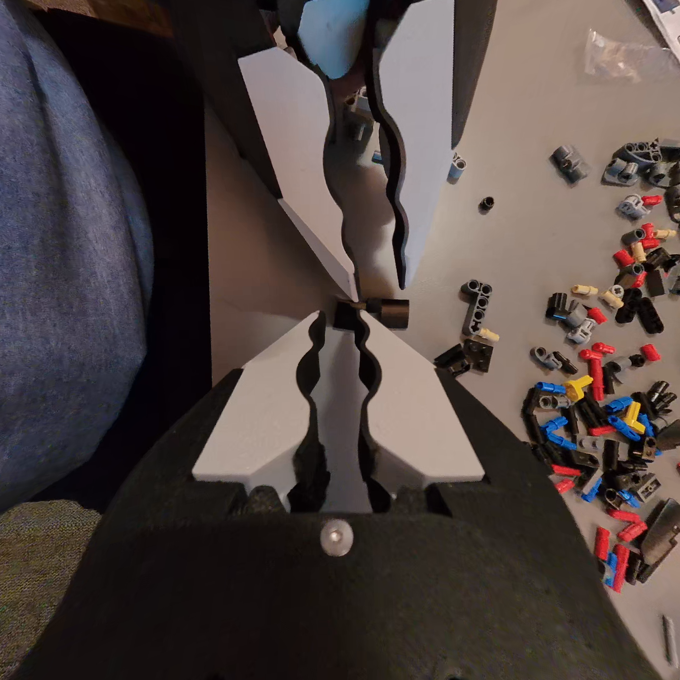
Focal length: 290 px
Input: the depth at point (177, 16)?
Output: Approximately 8.1 cm.
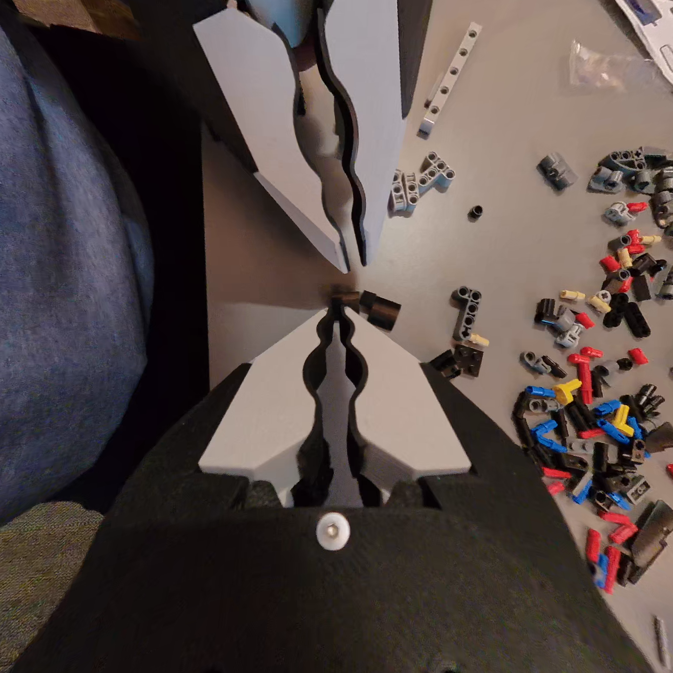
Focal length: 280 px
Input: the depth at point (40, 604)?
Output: Approximately 79.2 cm.
